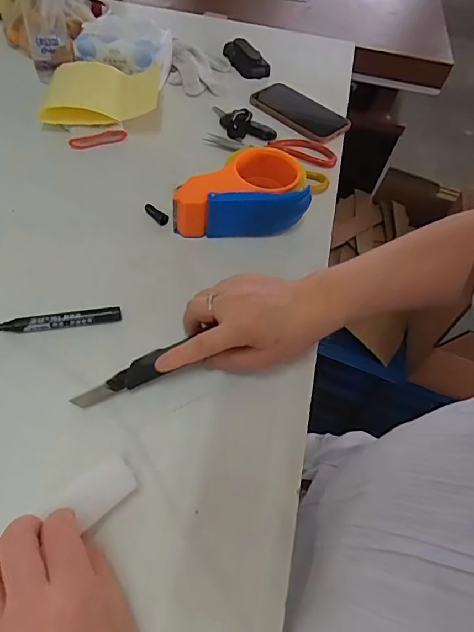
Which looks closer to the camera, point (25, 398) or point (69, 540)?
point (69, 540)

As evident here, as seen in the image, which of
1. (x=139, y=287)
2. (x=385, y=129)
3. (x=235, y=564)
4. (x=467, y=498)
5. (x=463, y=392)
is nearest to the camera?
(x=467, y=498)

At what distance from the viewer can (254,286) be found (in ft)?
1.264

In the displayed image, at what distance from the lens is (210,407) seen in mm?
386

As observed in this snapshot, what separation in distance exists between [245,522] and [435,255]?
0.271 meters

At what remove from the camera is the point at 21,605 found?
232mm

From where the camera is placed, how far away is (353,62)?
0.874 meters

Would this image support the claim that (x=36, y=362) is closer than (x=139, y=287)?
Yes

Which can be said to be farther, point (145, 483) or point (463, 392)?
point (463, 392)

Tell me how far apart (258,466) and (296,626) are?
4.07 inches

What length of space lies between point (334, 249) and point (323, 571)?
0.781 meters

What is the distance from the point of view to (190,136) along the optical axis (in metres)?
0.604

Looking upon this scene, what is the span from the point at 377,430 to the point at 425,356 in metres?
0.221

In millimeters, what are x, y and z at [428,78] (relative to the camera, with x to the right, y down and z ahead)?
(383, -485, 886)

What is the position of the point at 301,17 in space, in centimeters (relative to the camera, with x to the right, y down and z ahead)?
(14.3, -67.3, 94.7)

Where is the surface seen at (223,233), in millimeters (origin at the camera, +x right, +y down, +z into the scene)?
(-18, -97, 502)

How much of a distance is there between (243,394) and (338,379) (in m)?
0.634

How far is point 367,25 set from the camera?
0.991 metres

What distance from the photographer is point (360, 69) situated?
0.894 m

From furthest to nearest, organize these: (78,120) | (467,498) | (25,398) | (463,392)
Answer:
(463,392) > (78,120) > (25,398) > (467,498)

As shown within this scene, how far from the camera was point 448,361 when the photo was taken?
791 millimetres

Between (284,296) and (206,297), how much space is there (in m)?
0.067

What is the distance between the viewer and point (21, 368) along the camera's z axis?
397 mm
